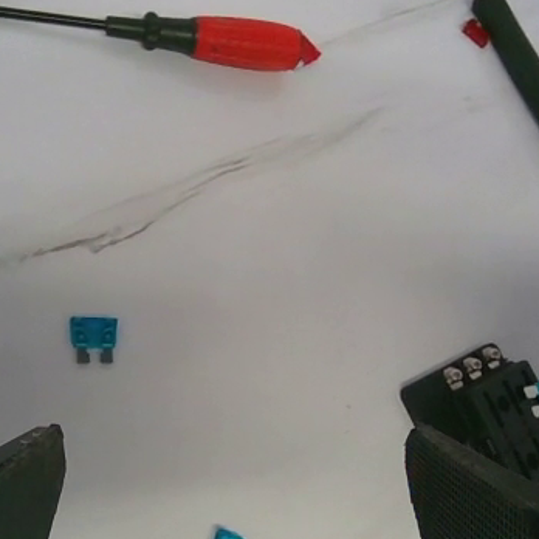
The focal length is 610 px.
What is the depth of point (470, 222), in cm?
34.5
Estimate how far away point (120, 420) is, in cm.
24.1
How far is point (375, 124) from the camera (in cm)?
33.9
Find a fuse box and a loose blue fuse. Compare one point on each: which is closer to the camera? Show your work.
Fuse box: at (501, 412), depth ≈ 28.8 cm
Loose blue fuse: at (96, 336), depth ≈ 24.4 cm
Depths: 24.4 < 28.8
Closer: loose blue fuse
